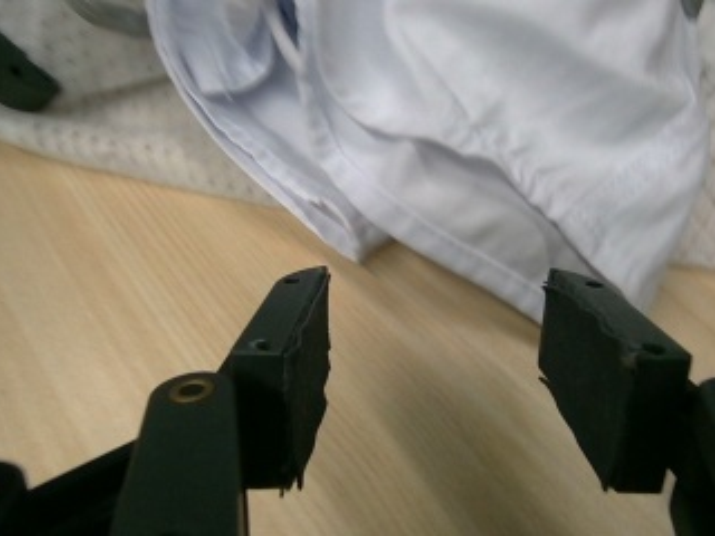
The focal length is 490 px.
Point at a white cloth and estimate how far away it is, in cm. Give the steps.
Location: (497, 123)
Endpoints: (235, 160), (704, 160)
Apparent size = 704 - 235 = 469 px
Real size ≈ 13.2 cm
Distance from the camera = focal length × real size / apparent size = 490 × 13.2 / 469 = 13.8 cm
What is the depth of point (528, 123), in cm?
13.1
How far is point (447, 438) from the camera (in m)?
0.121
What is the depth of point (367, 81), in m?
0.142
